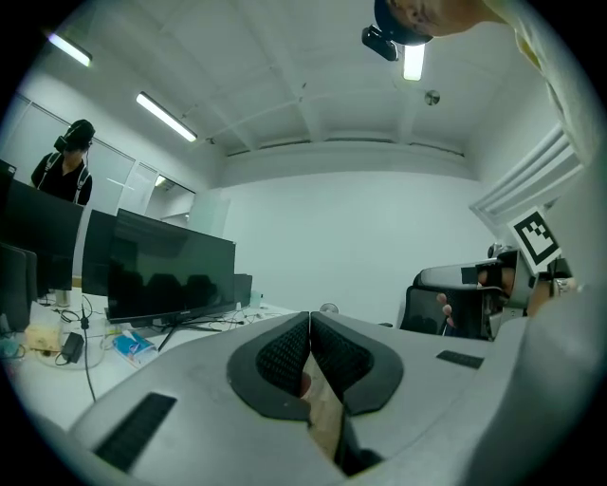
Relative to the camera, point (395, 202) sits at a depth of 1.667 m.
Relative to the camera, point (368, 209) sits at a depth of 1.746 m.
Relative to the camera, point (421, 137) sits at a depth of 1.851 m.
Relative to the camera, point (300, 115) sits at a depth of 2.042 m.
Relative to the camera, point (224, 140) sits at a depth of 2.696 m.
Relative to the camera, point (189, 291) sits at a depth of 0.487 m.
